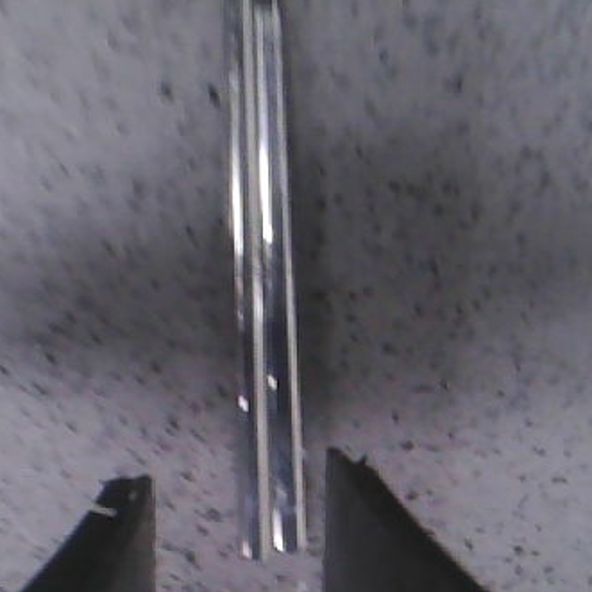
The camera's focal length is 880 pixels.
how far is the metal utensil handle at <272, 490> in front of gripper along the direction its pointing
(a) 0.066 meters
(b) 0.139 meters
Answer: (a) 0.066 meters
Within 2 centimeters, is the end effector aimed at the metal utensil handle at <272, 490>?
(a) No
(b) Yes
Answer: (a) No
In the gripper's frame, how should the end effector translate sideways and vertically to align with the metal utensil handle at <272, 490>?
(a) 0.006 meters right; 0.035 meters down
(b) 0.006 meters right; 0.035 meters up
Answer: (a) 0.006 meters right; 0.035 meters down
